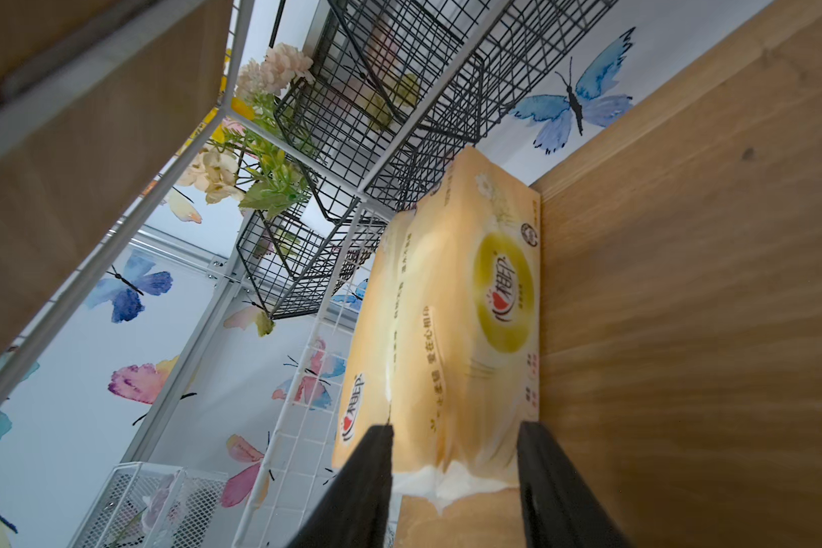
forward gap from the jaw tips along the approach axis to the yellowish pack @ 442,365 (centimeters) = 2.3
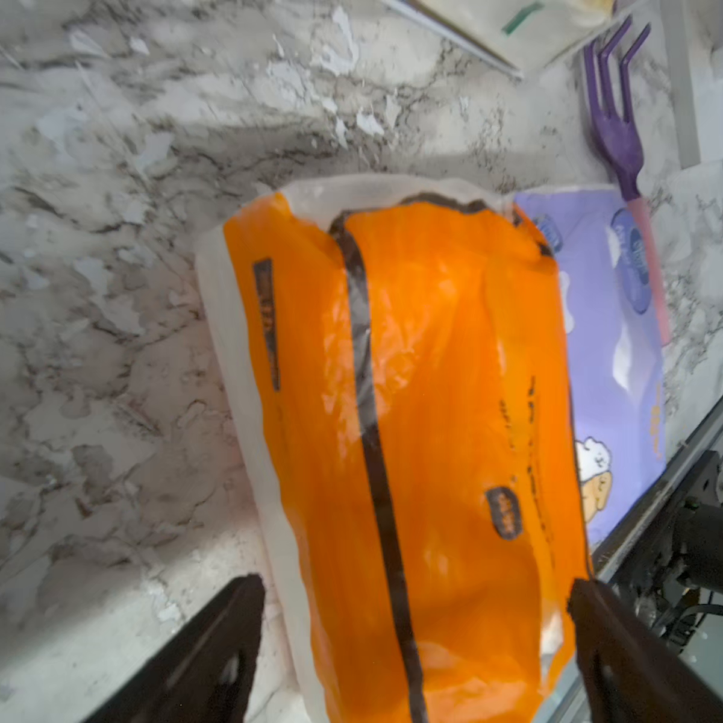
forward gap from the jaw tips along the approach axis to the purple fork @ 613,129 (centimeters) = 26.0
